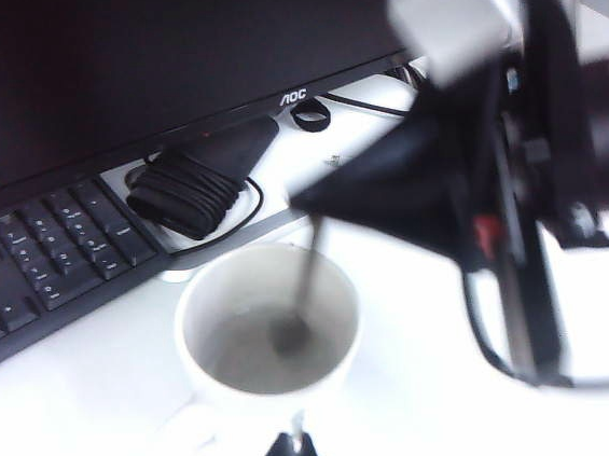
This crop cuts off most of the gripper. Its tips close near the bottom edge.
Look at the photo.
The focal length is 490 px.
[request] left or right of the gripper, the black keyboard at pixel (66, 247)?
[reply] left
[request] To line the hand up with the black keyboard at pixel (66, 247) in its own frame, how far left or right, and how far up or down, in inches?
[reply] left 7.3 inches, then down 3.3 inches
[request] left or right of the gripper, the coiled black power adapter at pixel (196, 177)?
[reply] left
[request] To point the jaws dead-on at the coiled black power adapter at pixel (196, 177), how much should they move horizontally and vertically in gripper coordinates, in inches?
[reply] left 4.4 inches, then down 2.2 inches
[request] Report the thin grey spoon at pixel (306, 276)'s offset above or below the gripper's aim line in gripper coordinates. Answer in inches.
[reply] down 2.2 inches
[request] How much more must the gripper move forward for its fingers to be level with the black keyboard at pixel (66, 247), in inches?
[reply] roughly 9.2 inches
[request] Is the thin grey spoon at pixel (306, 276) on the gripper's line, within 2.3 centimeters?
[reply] no
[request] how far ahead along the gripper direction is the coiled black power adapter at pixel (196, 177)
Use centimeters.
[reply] roughly 30.5 centimeters
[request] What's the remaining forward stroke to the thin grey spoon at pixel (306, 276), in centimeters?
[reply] roughly 15.3 centimeters
